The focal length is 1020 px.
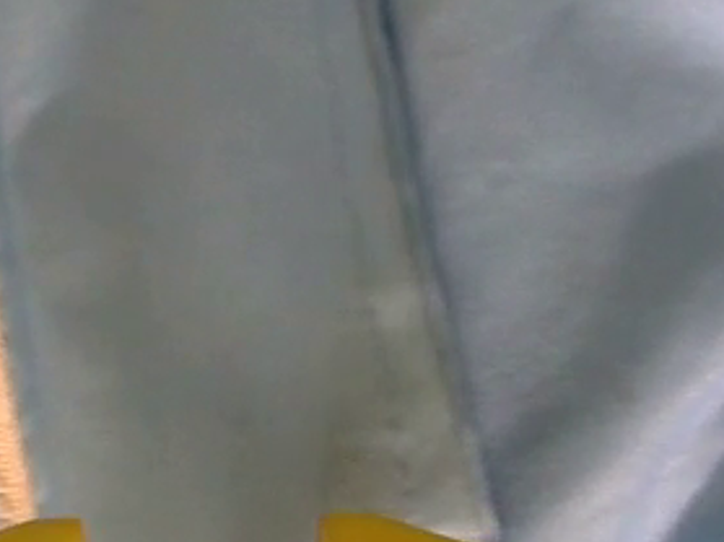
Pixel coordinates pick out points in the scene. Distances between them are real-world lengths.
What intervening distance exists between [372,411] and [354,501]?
0.45 inches

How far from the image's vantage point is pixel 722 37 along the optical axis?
0.101 metres

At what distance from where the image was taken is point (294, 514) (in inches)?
4.37

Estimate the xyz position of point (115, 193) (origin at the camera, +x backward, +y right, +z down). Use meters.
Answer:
(-0.109, -0.027, -0.008)

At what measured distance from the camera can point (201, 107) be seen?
0.105m

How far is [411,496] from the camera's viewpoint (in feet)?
0.366

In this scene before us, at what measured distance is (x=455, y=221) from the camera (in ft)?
0.336

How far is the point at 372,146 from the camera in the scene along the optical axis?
10.1cm

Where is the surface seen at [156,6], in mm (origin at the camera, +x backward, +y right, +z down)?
(-105, -22, -28)

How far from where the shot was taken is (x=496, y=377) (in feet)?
0.350

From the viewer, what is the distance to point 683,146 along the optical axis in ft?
0.336

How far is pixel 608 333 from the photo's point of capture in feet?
0.348

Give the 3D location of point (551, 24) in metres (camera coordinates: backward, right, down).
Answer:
(-0.098, 0.018, -0.023)

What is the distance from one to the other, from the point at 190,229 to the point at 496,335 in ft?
0.108

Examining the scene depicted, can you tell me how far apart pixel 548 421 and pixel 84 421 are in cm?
5.0

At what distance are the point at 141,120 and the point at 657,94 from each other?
5.2 cm

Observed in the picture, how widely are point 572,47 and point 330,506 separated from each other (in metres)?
0.053

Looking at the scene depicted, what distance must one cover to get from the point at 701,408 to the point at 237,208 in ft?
0.167
